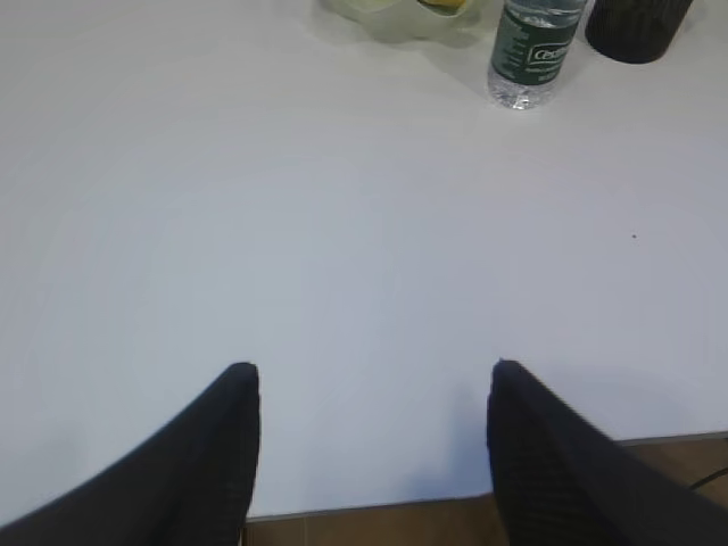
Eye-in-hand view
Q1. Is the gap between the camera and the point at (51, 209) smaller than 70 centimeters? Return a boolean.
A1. true

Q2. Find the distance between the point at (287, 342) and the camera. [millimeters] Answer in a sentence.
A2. Looking through the camera, the point at (287, 342) is about 373 millimeters away.

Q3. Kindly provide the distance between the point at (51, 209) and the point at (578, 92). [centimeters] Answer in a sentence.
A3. The point at (51, 209) and the point at (578, 92) are 45.3 centimeters apart.

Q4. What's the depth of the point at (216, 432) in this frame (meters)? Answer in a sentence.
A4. The point at (216, 432) is at a depth of 0.090 meters.

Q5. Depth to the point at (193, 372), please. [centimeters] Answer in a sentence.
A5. The point at (193, 372) has a depth from the camera of 36.1 centimeters.

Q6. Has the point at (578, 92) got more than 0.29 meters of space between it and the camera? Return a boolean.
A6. true

